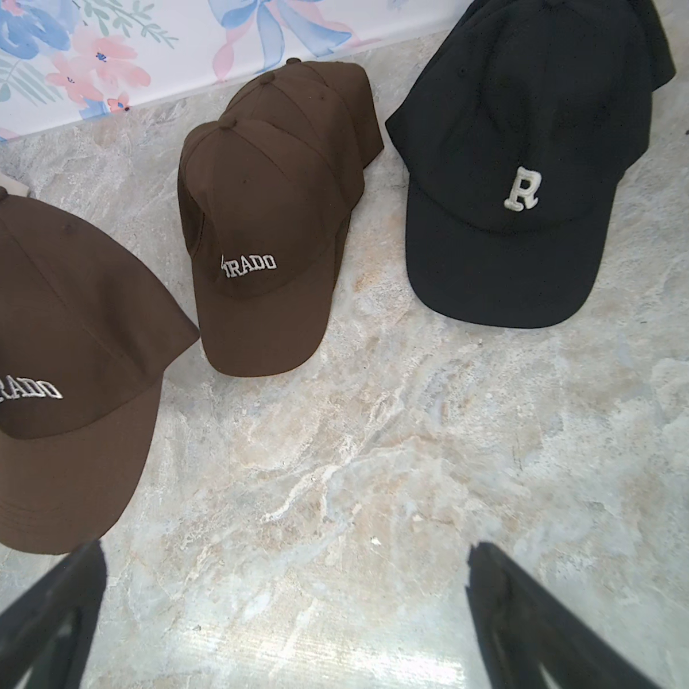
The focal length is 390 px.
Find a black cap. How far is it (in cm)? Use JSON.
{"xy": [518, 127], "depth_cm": 30.5}
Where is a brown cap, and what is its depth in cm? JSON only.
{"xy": [50, 314], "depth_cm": 22.7}
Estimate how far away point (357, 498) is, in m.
0.366
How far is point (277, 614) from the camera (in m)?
0.361
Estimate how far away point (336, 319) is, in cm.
41.3
